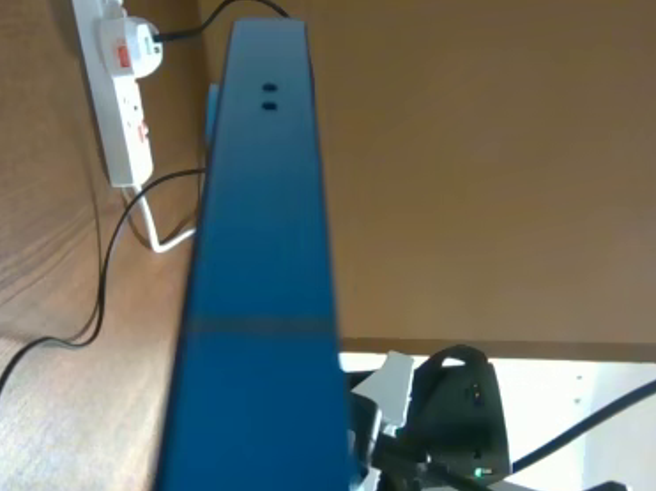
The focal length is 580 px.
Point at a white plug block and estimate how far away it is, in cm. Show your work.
Pixel: (108, 30)
Opposite edges: (87, 73), (160, 58)
Size in the image = √((160 - 87)² + (73 - 58)²) = 75 px
Actual size ≈ 6.6 cm
Depth = focal length × actual size / size in the image = 580 × 6.6 / 75 = 51.0 cm
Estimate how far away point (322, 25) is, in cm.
83.6
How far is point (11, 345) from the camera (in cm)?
39.4
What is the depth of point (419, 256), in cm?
92.9
